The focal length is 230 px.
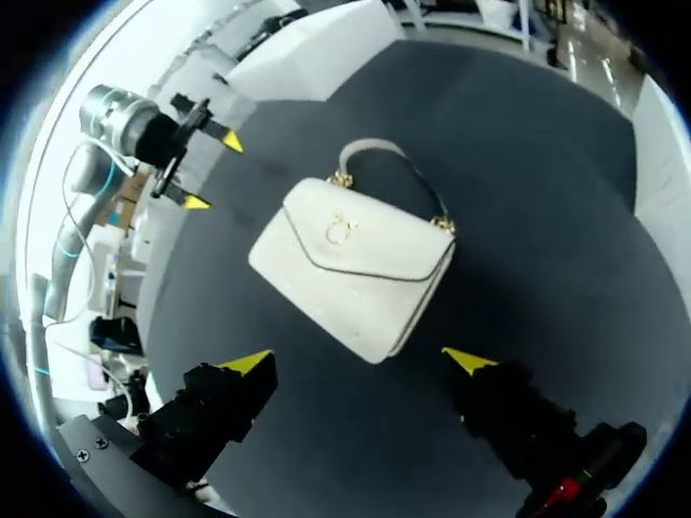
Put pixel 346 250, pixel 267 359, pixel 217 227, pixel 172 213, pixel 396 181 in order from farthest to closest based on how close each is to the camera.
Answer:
pixel 172 213 > pixel 217 227 > pixel 396 181 > pixel 346 250 > pixel 267 359

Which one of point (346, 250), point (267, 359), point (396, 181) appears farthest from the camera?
point (396, 181)

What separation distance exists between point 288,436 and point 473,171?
43.0 cm

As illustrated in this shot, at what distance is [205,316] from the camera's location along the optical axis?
1.227 feet

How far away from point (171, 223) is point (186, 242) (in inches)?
8.35

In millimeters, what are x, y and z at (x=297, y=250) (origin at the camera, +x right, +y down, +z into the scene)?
(-62, -18, 235)

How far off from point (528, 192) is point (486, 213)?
0.214 feet

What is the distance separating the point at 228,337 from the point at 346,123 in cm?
41.2

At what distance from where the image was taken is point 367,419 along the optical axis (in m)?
0.221

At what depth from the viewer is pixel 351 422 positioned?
22.7cm

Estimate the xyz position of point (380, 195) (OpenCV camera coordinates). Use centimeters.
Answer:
(3.0, -9.0, 27.4)

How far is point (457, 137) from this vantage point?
0.815ft

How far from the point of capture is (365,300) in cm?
19.4

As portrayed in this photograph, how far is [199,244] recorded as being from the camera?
1.441 ft

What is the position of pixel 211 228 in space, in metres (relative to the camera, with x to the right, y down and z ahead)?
(-0.322, -0.088, 0.427)

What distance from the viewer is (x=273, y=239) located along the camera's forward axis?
0.828 ft

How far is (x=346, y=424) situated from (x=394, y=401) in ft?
0.230

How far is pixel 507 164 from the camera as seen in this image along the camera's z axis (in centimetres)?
21.5

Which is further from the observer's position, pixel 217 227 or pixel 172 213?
pixel 172 213

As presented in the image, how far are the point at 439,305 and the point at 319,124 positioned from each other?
1.199ft

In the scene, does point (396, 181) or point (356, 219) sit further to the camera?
point (396, 181)

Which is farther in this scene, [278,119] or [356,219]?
[278,119]

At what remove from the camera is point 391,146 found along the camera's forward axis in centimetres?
28.1
